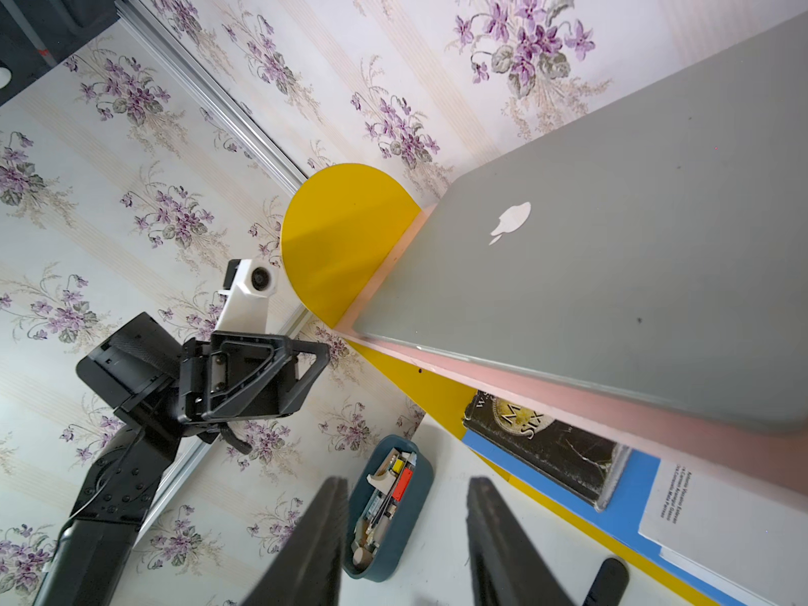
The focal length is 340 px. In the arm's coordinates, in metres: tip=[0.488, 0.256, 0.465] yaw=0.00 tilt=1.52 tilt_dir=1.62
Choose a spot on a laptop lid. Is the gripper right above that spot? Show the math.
Laptop lid: at (646, 289)
Going straight down, the gripper lands at: (499, 564)
Error right in the image ≈ 0.090 m
Error up in the image ≈ 0.064 m
Image right, in the arm's axes = (cos(yaw), sin(yaw)) = (cos(0.00), sin(0.00)) = (1.000, 0.000)
Image up, in the arm's axes = (-sin(yaw), cos(yaw)) = (0.000, 1.000)
Move = error right × image right + error up × image up = 0.090 × (1.000, 0.000) + 0.064 × (0.000, 1.000) = (0.090, 0.064) m
New position = tip + move = (0.488, 0.256) + (0.090, 0.064) = (0.578, 0.320) m
Distance to move = √(0.090² + 0.064²) = 0.110 m
Lined up (within 0.02 m)? 0.110 ≥ 0.02, so no
